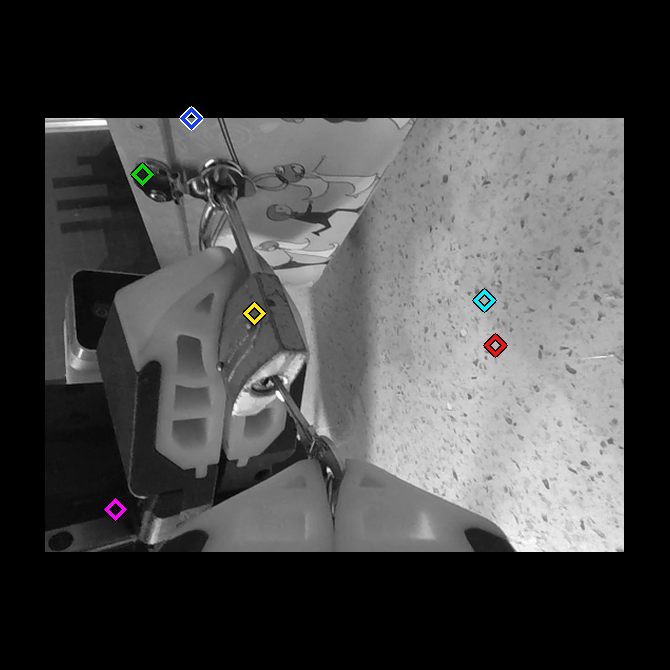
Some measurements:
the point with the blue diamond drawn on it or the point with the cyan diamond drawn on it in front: The point with the blue diamond drawn on it
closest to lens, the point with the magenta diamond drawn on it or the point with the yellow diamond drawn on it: The point with the yellow diamond drawn on it
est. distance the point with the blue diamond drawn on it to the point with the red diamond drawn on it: 12.6 cm
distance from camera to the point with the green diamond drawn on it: 12.5 cm
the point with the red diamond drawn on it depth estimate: 15.6 cm
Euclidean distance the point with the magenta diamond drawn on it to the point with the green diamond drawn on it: 10.7 cm
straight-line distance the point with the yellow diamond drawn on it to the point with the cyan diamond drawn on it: 9.4 cm
